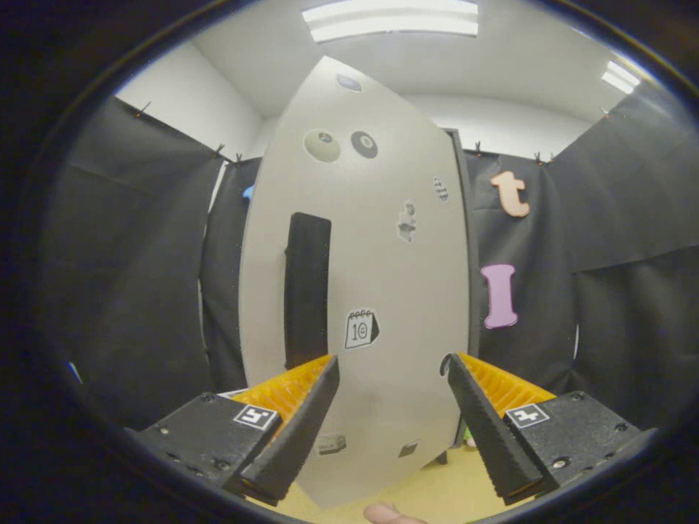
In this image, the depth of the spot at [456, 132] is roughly 45.5 centimeters.
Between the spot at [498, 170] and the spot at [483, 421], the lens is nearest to the spot at [483, 421].
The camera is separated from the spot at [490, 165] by 96.0 centimeters.
